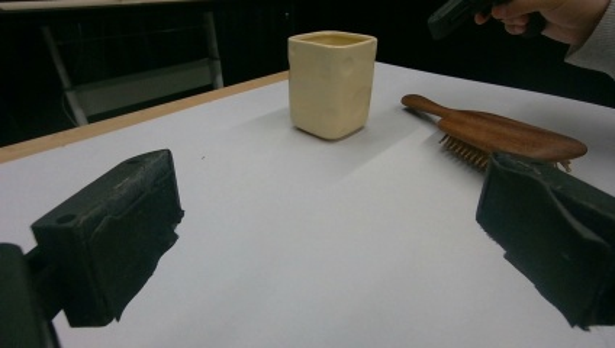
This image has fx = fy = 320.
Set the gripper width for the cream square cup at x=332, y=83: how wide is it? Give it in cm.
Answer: That'd be about 9.8 centimetres.
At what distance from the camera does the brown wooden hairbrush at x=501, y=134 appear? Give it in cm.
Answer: It's about 31.1 centimetres away.
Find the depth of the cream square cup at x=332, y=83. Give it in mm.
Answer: Looks like 335 millimetres.
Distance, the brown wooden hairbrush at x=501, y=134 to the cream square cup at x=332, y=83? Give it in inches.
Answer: 7.0 inches or so.
